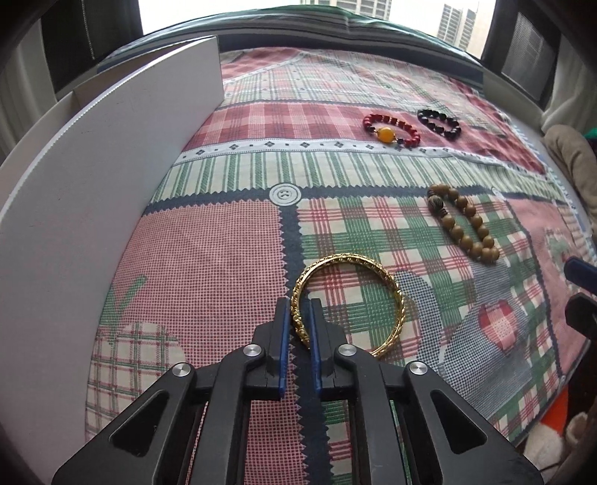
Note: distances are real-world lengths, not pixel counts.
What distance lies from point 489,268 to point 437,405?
0.476ft

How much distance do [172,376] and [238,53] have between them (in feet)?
1.925

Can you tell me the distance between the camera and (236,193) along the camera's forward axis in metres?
0.165

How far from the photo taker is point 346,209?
0.163 meters

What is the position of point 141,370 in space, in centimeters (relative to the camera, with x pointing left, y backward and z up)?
(9.0, -9.7, -7.2)

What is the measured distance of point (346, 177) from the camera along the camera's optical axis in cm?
18.1

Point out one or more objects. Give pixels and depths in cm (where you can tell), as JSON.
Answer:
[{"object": "gold bangle", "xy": [388, 283]}, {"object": "patchwork bed cover", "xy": [208, 261], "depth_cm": 13.6}]

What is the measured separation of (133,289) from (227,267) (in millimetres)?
68

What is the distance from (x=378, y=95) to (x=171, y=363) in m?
0.400

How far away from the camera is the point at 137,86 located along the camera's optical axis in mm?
106

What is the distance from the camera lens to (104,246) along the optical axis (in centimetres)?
11.5

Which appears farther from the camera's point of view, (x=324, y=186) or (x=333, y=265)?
(x=324, y=186)

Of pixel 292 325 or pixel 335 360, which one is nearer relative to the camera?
pixel 335 360

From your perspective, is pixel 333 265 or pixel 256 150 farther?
pixel 256 150

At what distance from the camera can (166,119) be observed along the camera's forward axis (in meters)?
0.157

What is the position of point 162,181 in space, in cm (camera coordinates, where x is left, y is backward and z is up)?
(11.8, -17.4, 5.8)

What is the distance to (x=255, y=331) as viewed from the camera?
0.095 metres

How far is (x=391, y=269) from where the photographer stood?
140 millimetres
